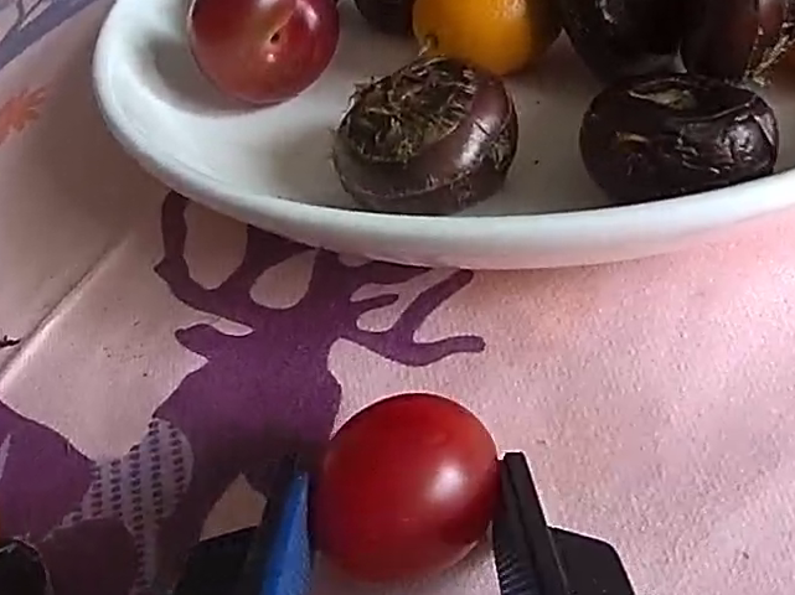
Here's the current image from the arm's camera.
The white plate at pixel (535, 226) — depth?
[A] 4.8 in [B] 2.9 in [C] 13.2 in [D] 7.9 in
A
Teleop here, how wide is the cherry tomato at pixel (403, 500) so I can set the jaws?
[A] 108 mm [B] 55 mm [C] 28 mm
C
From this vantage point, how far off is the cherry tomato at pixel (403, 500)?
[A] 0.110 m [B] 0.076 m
A
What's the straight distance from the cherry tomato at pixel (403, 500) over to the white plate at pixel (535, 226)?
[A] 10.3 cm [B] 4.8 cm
B
